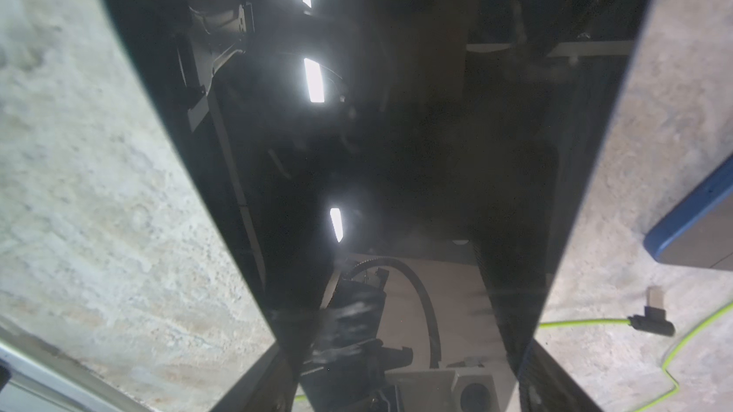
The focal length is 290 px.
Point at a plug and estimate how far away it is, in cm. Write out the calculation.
Pixel: (653, 322)
Edges: (629, 321), (665, 310)
Size in pixels = sqrt((665 - 629)^2 + (321 - 310)^2) = 38 px
True size ≈ 1.9 cm
Distance from the camera = focal length * true size / size in pixels = 290 * 1.9 / 38 = 14.5 cm
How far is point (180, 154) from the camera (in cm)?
7.2
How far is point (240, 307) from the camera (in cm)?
11.3
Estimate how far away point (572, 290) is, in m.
0.140
